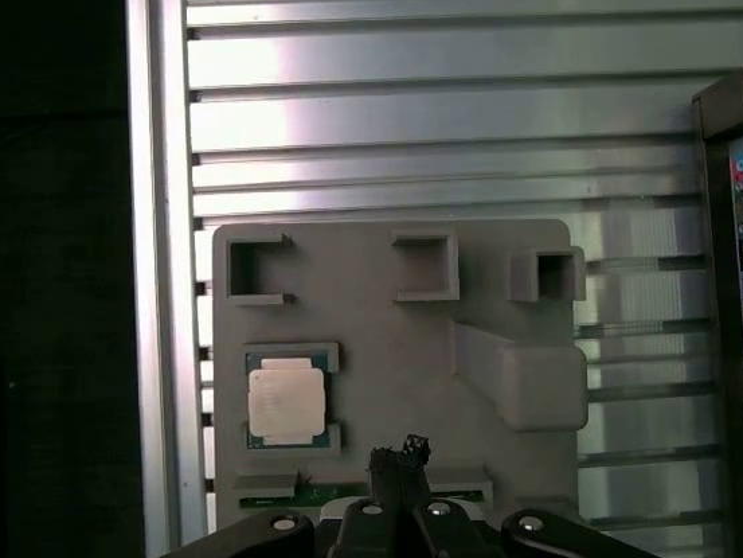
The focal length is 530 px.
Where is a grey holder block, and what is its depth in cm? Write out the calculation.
Location: (554, 264)
Edges: (506, 275), (585, 273)
Size in pixels = sqrt((585 - 506)^2 + (275 - 273)^2) = 79 px
True size ≈ 4.7 cm
Depth = focal length * true size / size in pixels = 530 * 4.7 / 79 = 31.5 cm
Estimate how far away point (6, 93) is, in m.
1.162
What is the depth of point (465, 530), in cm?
10.4
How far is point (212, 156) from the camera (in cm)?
33.2
